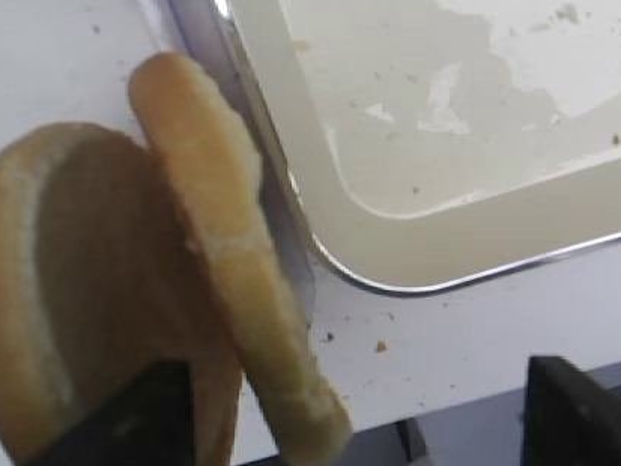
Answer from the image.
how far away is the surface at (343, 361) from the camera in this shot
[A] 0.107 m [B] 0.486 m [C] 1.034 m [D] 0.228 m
D
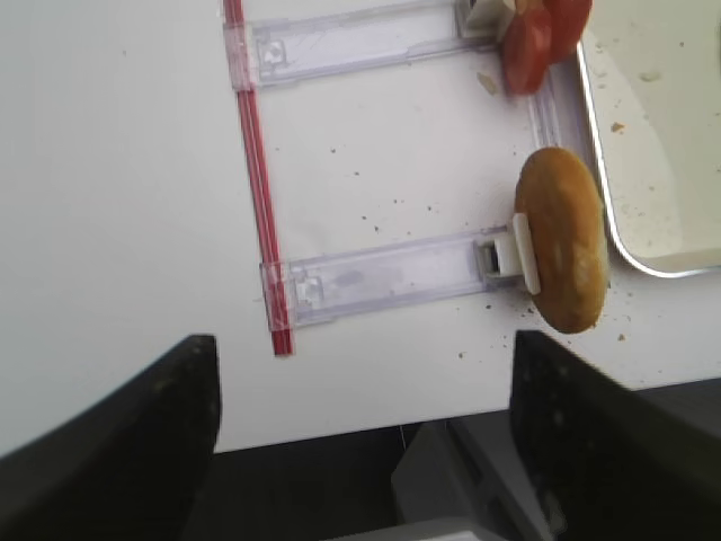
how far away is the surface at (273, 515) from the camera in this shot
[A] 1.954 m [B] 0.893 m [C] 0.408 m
B
